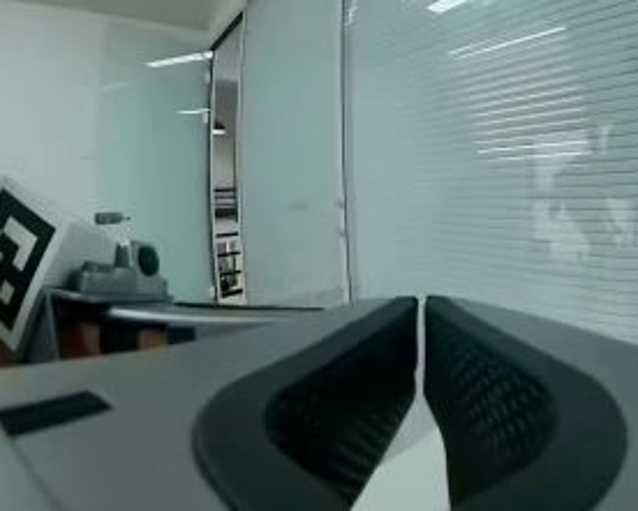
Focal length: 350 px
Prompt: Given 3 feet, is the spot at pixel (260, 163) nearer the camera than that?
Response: no

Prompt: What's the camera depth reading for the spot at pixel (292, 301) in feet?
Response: From the viewpoint of this photo, the spot at pixel (292, 301) is 5.3 feet away.

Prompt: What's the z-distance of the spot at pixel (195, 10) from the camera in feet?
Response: From the lens, the spot at pixel (195, 10) is about 8.6 feet away.

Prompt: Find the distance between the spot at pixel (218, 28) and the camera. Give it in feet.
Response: The depth at the spot at pixel (218, 28) is 7.9 feet.

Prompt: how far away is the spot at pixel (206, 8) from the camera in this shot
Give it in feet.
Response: Seen from the camera, the spot at pixel (206, 8) lies at a depth of 8.7 feet.

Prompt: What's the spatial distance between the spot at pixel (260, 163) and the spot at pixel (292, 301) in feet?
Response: The distance from the spot at pixel (260, 163) to the spot at pixel (292, 301) is 2.2 feet.

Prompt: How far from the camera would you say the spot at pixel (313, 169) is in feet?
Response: Seen from the camera, the spot at pixel (313, 169) lies at a depth of 4.3 feet.

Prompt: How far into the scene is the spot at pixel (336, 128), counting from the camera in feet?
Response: The depth at the spot at pixel (336, 128) is 3.8 feet.

